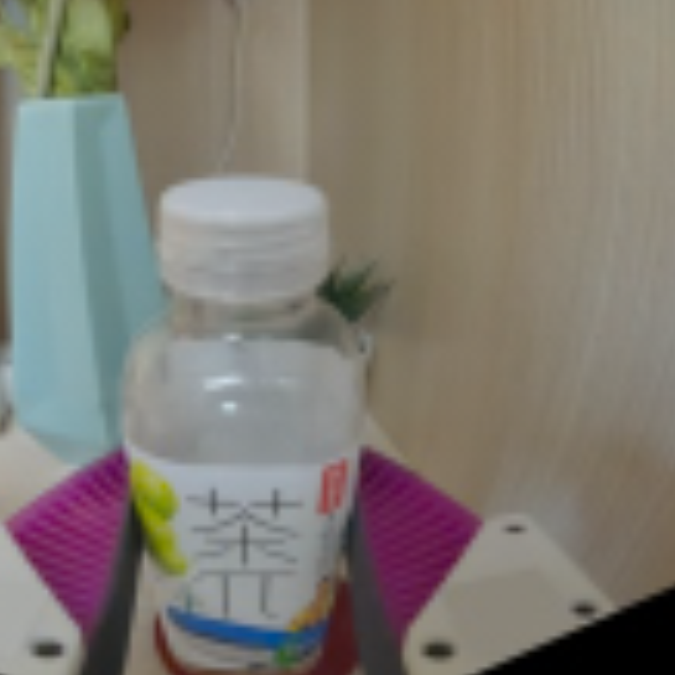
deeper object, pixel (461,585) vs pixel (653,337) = pixel (653,337)
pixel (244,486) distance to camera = 0.11 m
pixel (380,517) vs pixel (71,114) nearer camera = pixel (380,517)
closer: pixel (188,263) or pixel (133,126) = pixel (188,263)
